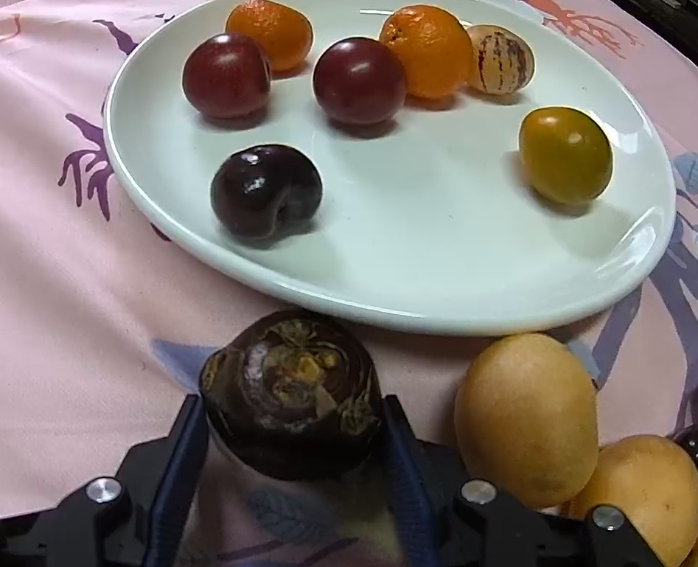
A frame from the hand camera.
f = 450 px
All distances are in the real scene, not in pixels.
Measured point to point, point (591, 355) and point (206, 196) are 15.0 cm apart.
Relative to the camera, point (312, 126) sits at a depth of 19.2 cm.
The vector from point (173, 512) to point (620, 1) has a length of 121.9 cm.
Measured from the camera, point (591, 355) is 14.4 cm away.
From the lens, point (290, 138) is about 18.6 cm away.
The vector from point (312, 126) to point (290, 138) has a length of 1.3 cm.
Between point (620, 1) and point (173, 512), the object deeper in the scene is point (620, 1).
Between point (626, 108) and point (206, 196), the greater distance from the camera belongs to point (626, 108).
